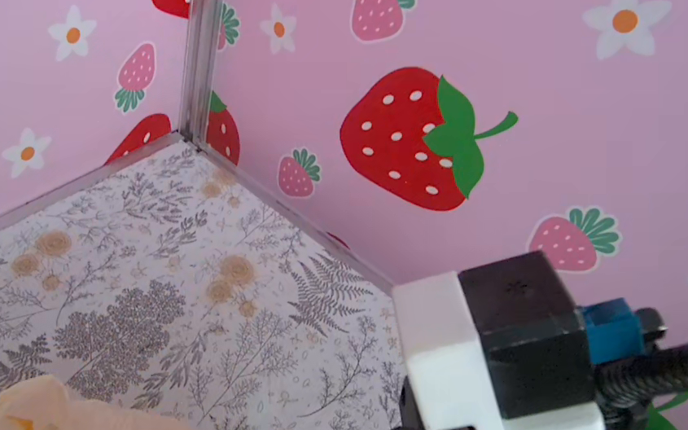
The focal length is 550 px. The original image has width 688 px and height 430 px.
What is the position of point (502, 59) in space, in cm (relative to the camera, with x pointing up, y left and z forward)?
(14.8, -15.7, 57.4)

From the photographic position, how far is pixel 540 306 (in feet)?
0.510

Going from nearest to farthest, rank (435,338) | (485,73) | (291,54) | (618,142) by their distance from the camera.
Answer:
(435,338) → (618,142) → (485,73) → (291,54)

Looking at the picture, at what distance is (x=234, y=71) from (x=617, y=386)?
0.713 meters

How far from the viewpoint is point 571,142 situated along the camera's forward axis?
0.574 metres

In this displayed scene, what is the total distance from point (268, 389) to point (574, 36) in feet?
1.436

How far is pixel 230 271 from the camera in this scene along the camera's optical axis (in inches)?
26.04

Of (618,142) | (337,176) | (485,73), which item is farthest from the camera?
(337,176)

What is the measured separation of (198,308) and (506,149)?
0.377 metres

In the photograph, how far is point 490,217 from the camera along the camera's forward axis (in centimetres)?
66.1

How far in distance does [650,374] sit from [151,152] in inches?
28.74

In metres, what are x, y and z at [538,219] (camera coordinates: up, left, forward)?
(-0.003, -0.206, 0.631)

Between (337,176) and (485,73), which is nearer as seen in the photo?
(485,73)

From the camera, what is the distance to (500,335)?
0.491ft

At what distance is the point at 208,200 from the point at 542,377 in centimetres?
63.4

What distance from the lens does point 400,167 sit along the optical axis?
69.9 cm

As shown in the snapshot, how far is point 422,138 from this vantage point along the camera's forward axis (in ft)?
2.177

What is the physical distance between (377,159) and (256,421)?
33.3 centimetres

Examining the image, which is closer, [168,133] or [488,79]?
[488,79]

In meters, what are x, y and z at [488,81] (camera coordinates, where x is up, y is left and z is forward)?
(0.132, -0.147, 0.592)

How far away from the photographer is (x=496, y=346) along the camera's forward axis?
14.8 centimetres

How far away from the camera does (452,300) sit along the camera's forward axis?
0.530 ft

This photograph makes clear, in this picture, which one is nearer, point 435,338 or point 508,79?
point 435,338
